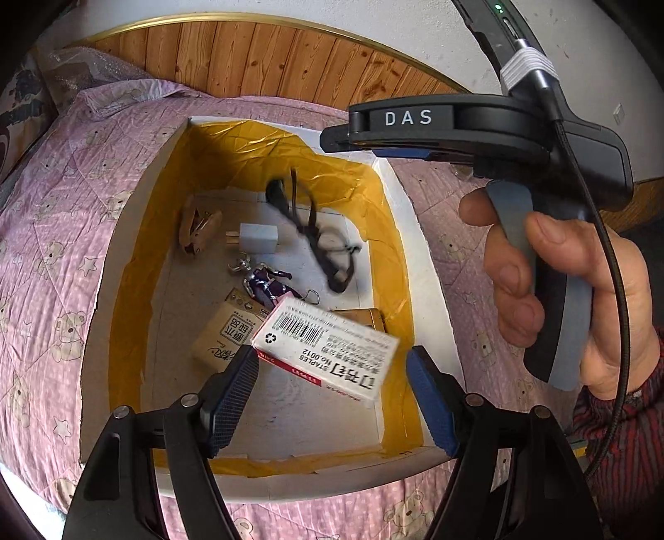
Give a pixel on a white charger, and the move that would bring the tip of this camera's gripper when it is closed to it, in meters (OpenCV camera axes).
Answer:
(257, 238), offset (-0.078, -0.081, 0.129)

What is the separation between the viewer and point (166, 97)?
0.391m

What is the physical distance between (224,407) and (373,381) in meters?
0.059

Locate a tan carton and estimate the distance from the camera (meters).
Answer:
(224,332), 0.203 meters

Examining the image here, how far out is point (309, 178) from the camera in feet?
0.978

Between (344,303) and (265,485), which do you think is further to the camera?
(344,303)

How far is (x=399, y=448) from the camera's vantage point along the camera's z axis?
7.24 inches

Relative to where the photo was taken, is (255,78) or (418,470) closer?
(418,470)

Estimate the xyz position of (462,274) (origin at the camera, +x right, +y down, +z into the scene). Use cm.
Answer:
(22.1, -1.2, 39.2)

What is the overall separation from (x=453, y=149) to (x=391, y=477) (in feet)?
0.508

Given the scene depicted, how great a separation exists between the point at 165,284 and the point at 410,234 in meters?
0.245

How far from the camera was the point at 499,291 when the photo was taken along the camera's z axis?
114 millimetres

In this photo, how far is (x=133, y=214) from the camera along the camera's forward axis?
140 millimetres

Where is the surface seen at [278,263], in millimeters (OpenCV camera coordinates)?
(-61, -20, 285)

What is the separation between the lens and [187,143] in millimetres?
212

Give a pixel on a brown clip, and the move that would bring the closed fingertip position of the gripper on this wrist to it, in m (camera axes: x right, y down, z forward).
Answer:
(197, 233), offset (-0.145, -0.087, 0.115)

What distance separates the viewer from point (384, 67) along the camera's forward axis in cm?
44.1

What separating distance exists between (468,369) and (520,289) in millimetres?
250

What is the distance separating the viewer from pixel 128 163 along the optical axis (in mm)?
282

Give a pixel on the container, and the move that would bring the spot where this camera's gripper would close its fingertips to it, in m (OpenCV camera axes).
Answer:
[133, 249], offset (-0.149, -0.059, 0.018)
